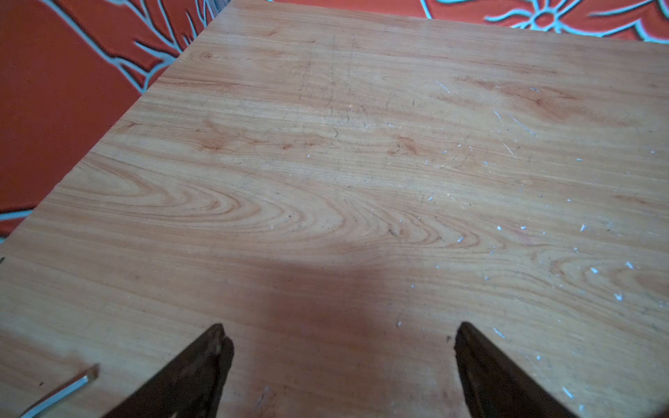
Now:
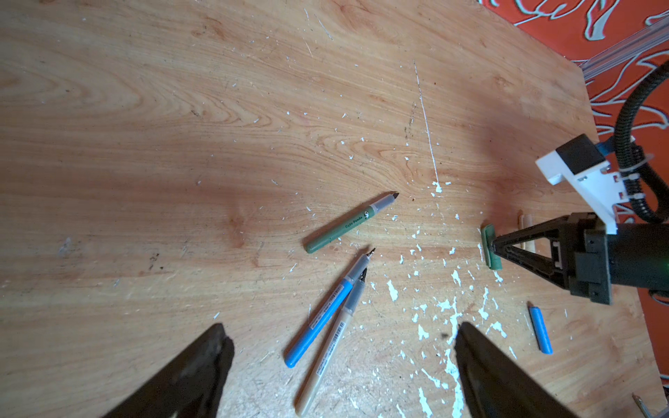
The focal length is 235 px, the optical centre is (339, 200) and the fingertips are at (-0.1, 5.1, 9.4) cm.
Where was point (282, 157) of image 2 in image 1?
[502, 292]
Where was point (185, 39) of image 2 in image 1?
[382, 159]
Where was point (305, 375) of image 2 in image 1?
out of view
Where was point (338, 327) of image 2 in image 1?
out of view
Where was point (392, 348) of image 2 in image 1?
out of view
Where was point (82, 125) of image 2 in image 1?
[295, 249]
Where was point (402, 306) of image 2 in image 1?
out of view
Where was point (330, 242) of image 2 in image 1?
out of view
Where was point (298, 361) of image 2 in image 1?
out of view
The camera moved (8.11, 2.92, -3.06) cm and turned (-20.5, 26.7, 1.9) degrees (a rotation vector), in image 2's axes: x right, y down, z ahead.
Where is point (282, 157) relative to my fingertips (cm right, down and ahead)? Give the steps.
Same point in image 1: (502, 292)
Lens distortion: small
With the camera's turn undone = (502, 292) rotated by (20.5, -26.7, -1.9) degrees = (368, 192)
Disparity in x = 368 − 282 = 86 px
Pixels from centre = 368 − 339 = 29 px
Depth = (focal length × move right − pixels from centre × move ahead) ÷ disparity = (235 × 8.11 − 29 × (-3.06)) ÷ 86 = (1905.85 − (-88.74)) ÷ 86 = 1994.59 ÷ 86 = 23.2 cm
Right of the camera ≈ -5.7 cm
Down from the camera ≈ -4.0 cm
Offset = (right, down, depth) − fingertips = (-5.7, -4.0, 23.2) − (-0.1, 5.1, 9.4) = (-5.6, -9.1, 13.8) cm
If I closed now, would that point be between the fingertips? no
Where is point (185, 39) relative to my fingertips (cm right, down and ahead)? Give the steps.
Same point in image 1: (382, 159)
Lens distortion: small
With the camera's turn undone = (382, 159) rotated by (20.5, -26.7, -1.9) degrees = (264, 58)
Disparity in x = 264 − 185 = 79 px
Pixels from centre = 264 − 339 = -75 px
Depth = (focal length × move right − pixels from centre × move ahead) ÷ disparity = (235 × 8.11 − (-75) × (-3.06)) ÷ 79 = (1905.85 − 229.5) ÷ 79 = 1676.35 ÷ 79 = 21.2 cm
Right of the camera ≈ -13.9 cm
Down from the camera ≈ -13.6 cm
Offset = (right, down, depth) − fingertips = (-13.9, -13.6, 21.2) − (-0.1, 5.1, 9.4) = (-13.8, -18.7, 11.8) cm
If I closed now, would that point be between the fingertips? no
